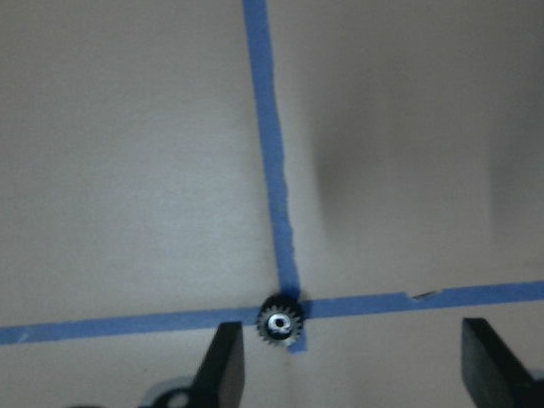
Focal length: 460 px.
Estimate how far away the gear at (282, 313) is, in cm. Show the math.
Physical size ≈ 2.3 cm
Edges: (273, 343), (288, 297)
Size in the image = √((288 − 273)² + (343 − 297)²) = 48 px
Distance = focal length × physical size ÷ size in the image = 460 × 2.3 ÷ 48 = 22.0 cm
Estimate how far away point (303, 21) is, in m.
0.193
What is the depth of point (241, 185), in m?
0.212
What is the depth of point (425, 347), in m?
0.226
